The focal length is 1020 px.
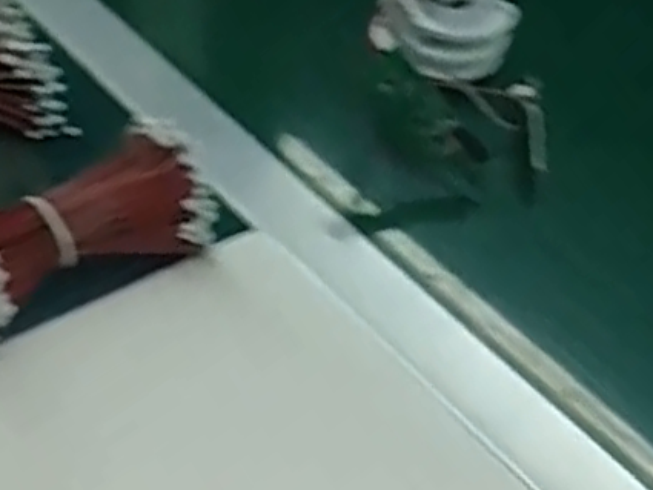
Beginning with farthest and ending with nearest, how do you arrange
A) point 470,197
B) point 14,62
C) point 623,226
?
point 623,226, point 470,197, point 14,62

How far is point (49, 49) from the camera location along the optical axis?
0.493 meters

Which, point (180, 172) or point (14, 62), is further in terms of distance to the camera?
point (14, 62)

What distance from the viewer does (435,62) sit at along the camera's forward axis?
574 mm

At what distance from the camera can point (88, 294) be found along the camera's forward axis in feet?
1.407

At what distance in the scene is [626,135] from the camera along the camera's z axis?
909 mm

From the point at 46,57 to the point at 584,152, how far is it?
0.567 meters

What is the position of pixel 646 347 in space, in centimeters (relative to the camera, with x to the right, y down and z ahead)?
(28.7, 9.4, 95.0)

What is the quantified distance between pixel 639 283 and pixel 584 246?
58 millimetres

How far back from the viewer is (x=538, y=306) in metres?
0.954

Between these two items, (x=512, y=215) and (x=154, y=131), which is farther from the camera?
(x=512, y=215)

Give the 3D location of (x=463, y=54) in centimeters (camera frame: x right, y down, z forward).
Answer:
(7.4, -10.5, 57.8)

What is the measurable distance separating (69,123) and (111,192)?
0.098m

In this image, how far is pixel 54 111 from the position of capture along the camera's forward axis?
0.498 metres

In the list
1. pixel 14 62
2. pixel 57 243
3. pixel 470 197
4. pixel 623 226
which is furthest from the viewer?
pixel 623 226

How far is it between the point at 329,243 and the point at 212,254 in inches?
4.33

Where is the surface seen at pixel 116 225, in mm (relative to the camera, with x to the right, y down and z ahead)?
(-88, -9, 421)

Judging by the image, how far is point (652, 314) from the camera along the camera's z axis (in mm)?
943

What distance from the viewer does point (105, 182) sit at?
0.420 metres

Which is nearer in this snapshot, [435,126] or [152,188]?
[152,188]

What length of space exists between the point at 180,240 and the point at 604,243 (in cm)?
58.3

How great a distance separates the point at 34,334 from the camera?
41.0 centimetres
